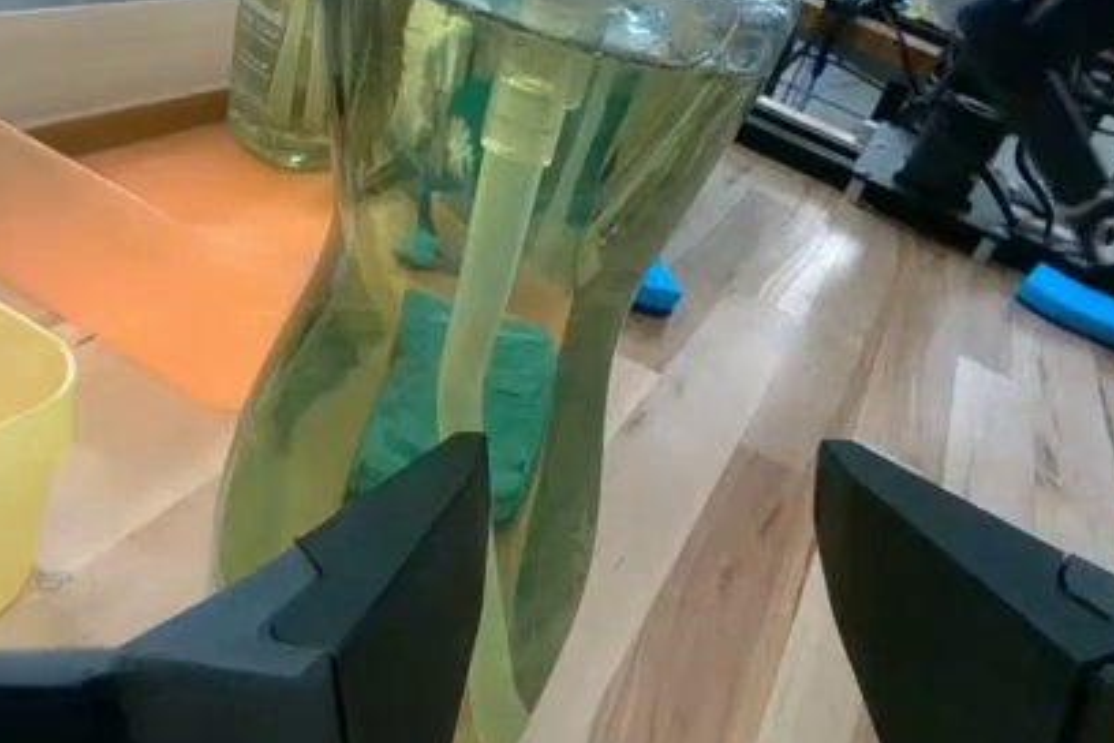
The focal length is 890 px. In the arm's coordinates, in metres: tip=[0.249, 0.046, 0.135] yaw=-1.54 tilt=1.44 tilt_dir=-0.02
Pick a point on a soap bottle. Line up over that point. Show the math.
Soap bottle: at (490, 241)
Spot straight below the gripper: below the picture
Gap right in the picture ≈ -0.029 m
Gap up in the picture ≈ 0.018 m
Picture right, in the arm's axes = (cos(yaw), sin(yaw)) = (cos(-1.54), sin(-1.54)) = (0.031, -1.000)
Picture up, in the arm's axes = (-sin(yaw), cos(yaw)) = (1.000, 0.031)
Move = gap right × picture right + gap up × picture up = -0.029 × (0.031, -1.000) + 0.018 × (1.000, 0.031) = (0.017, 0.030) m
Target = tip + move = (0.249, 0.046) + (0.017, 0.030) = (0.266, 0.076) m
Distance to move = √(0.017² + 0.030²) = 0.034 m
Lined up to begin with (within 0.02 m)? 0.034 ≥ 0.02, so no
